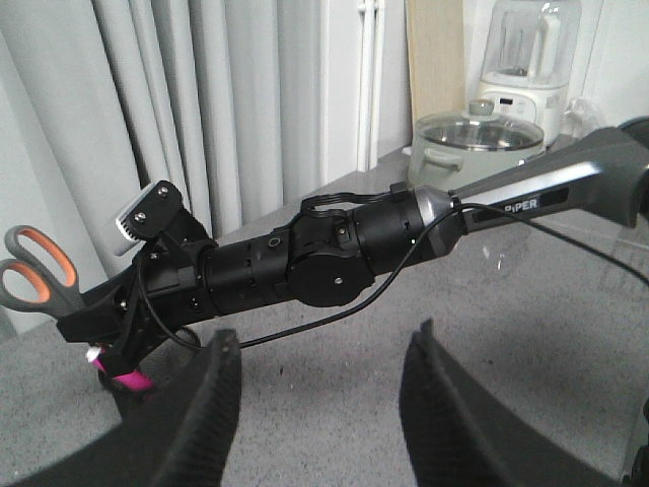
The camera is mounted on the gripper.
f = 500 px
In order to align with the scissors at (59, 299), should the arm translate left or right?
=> left
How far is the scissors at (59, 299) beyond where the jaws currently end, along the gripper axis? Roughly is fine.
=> Approx. 26 cm.
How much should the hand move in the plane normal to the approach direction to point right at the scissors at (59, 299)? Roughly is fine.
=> 21 cm to the left and 13 cm down.
